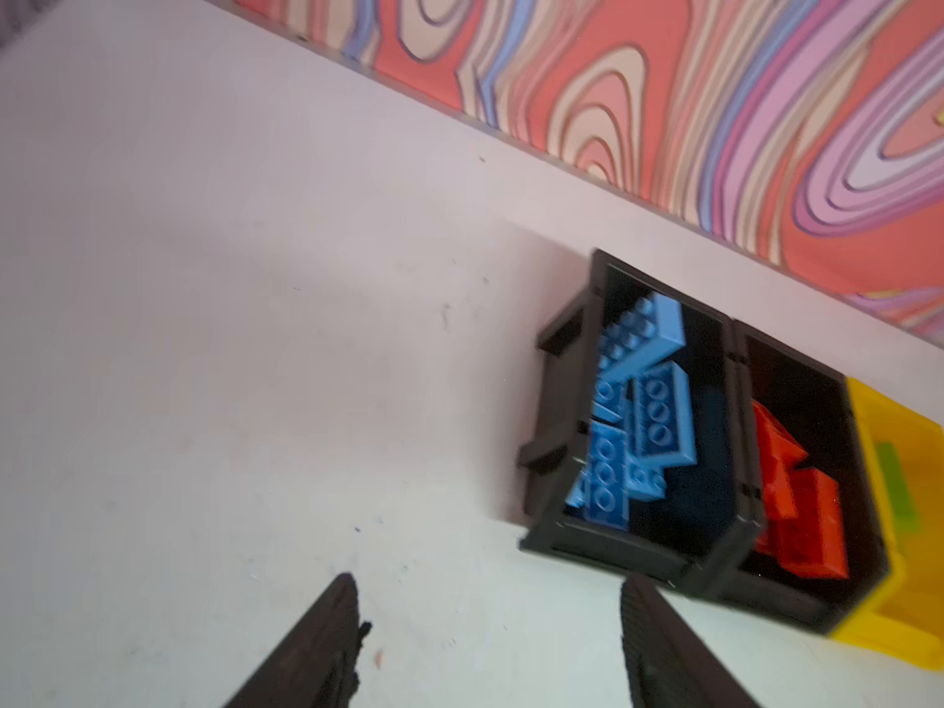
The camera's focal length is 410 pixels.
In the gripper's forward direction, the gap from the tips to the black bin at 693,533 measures 126 mm.
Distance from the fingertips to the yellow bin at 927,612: 448 mm.
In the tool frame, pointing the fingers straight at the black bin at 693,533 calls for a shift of 130 mm right and 119 mm down.
